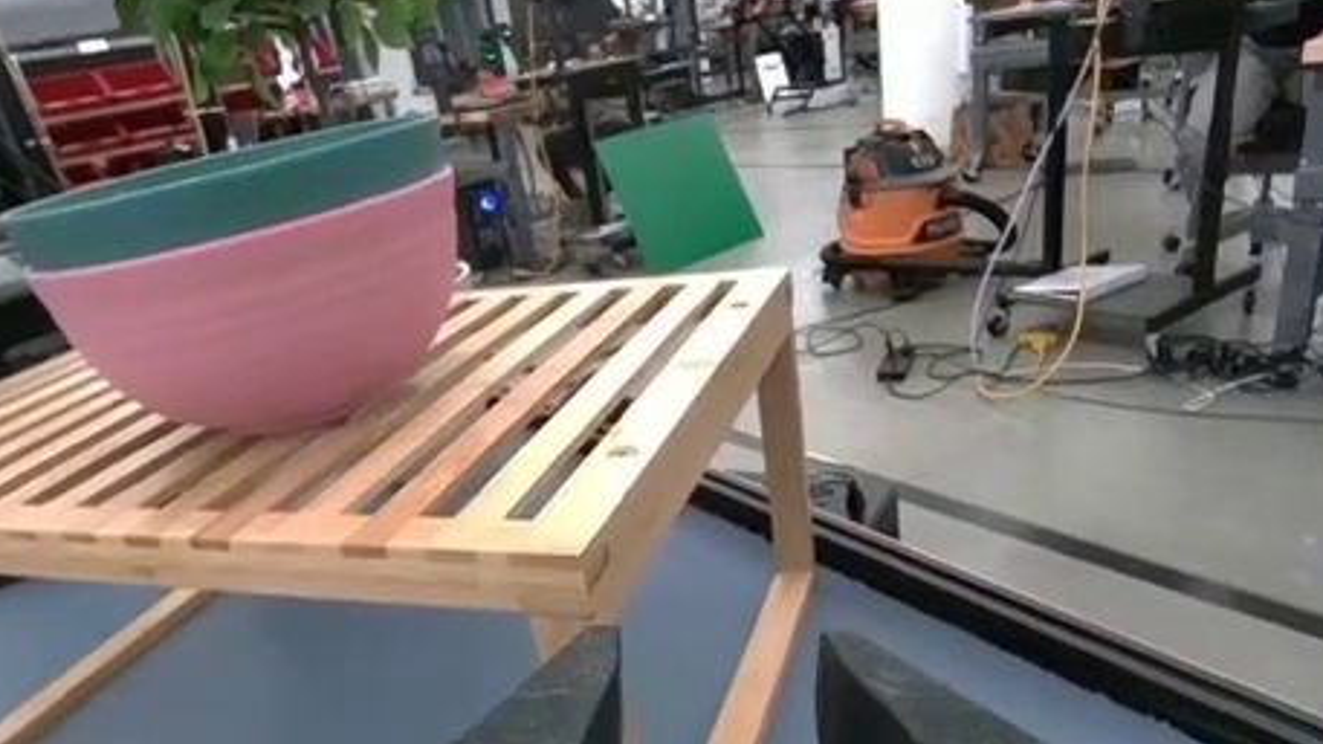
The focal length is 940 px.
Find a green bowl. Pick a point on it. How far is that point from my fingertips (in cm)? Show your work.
Where the fingertips would meet: pixel (725, 664), depth: about 10.9 cm
Green bowl: pixel (227, 195), depth: about 27.9 cm
Ahead = object depth - fingertip depth = 27.9 - 10.9 = 17.0 cm
Right of the fingertips: about -13.3 cm
Down from the fingertips: about -11.2 cm
Straight-line distance = sqrt(ahead^2 + right^2 + down^2) = sqrt(17.0^2 + (-13.3)^2 + (-11.2)^2) = 24.3 cm
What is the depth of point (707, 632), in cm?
48.6
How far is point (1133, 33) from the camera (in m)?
2.30
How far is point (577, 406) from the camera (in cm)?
31.7
